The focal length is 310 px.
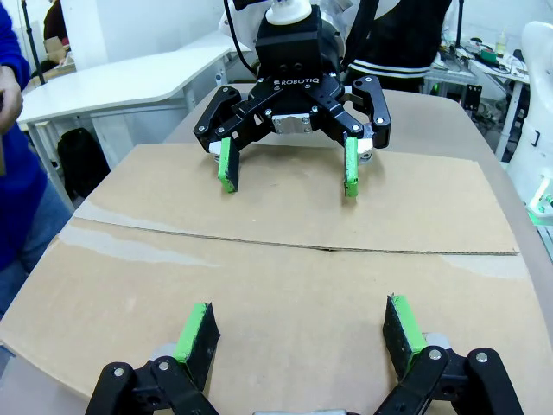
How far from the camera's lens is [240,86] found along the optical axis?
72.5 cm

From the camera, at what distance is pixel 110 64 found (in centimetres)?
120.9

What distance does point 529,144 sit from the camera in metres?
0.485

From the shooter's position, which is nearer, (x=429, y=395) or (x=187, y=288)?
(x=429, y=395)

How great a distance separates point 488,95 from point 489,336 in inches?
141.35

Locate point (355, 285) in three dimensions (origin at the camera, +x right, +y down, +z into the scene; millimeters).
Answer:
(44, 41, 169)

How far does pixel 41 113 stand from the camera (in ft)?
2.693

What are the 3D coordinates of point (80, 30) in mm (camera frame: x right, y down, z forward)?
(-1011, -934, 1197)

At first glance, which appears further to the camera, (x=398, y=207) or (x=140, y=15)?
(x=140, y=15)

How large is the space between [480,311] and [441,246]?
2.05 inches

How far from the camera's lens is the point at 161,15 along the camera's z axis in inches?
65.29

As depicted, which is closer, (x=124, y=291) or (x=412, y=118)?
(x=124, y=291)

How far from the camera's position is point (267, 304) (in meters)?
0.164

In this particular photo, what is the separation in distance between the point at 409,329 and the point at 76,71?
2.019m

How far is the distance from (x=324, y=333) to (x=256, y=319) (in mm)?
36

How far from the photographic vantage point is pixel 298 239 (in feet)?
0.652

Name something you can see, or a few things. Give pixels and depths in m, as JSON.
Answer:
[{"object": "cardboard", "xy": [433, 217], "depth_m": 0.204}]

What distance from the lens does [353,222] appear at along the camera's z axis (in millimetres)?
207
